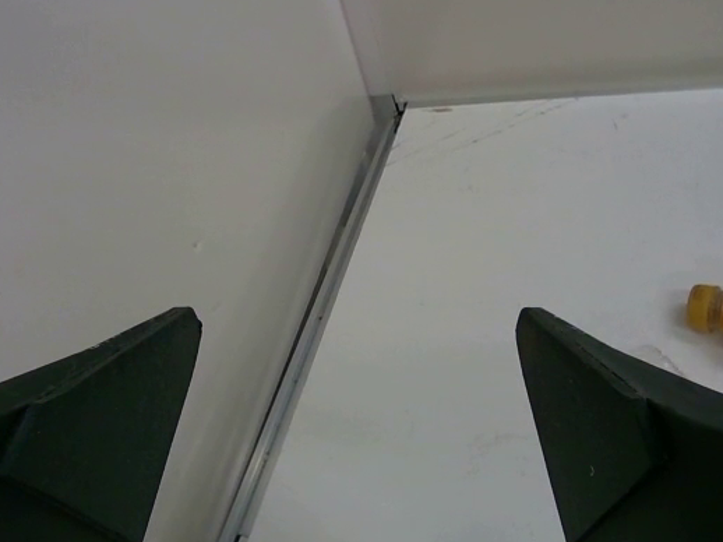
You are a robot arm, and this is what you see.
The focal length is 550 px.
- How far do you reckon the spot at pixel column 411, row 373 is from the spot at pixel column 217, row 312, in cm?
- Measured in 3D, the distance from the spot at pixel column 411, row 373 to the spot at pixel column 217, row 312 is 19.7 centimetres.
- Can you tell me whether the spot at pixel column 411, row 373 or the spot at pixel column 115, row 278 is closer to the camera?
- Comparing how far the spot at pixel column 411, row 373 and the spot at pixel column 115, row 278 are from the camera, the nearer is the spot at pixel column 115, row 278.
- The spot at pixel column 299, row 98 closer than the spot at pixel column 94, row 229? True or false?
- False
